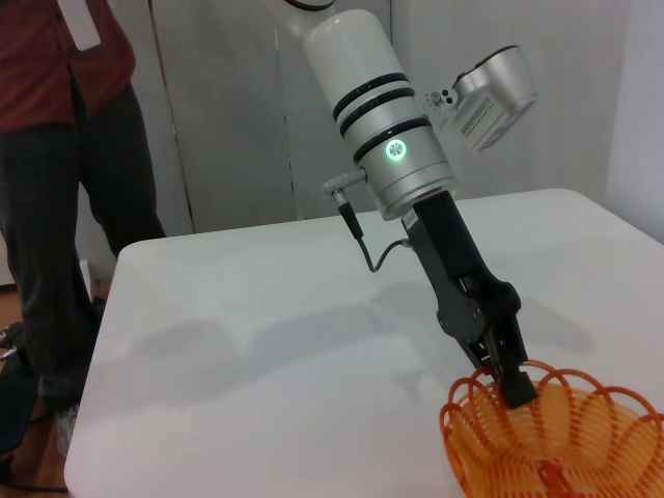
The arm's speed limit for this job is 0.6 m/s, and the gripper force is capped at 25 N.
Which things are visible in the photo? A robot arm with a black gripper, an orange basket, a white table and a standing person are visible.
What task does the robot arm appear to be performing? Gripping the basket's rim
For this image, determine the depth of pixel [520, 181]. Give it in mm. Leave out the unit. 1145
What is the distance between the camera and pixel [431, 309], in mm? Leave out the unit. 608
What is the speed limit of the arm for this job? 0.6 m/s
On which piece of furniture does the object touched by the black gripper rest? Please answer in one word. Table
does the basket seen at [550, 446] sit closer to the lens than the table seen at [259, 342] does Yes.
